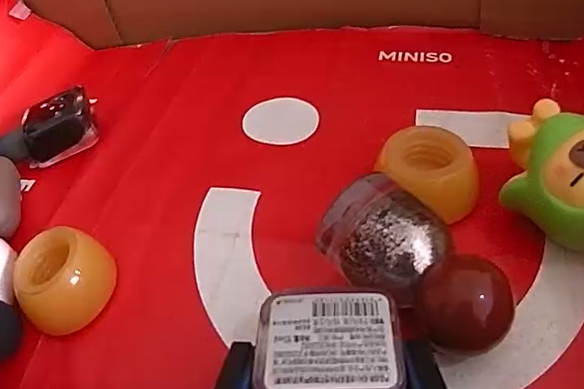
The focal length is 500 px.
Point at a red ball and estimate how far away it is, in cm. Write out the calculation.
Pixel: (468, 304)
Edge pixels: (453, 351), (475, 257)
Size in pixels = sqrt((475 - 453)^2 + (351 - 257)^2) = 97 px
Real size: about 2.5 cm
Distance = focal length * real size / size in pixels = 500 * 2.5 / 97 = 12.9 cm
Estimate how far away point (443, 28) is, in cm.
23.4
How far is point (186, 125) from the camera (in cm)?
20.9
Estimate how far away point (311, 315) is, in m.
0.118
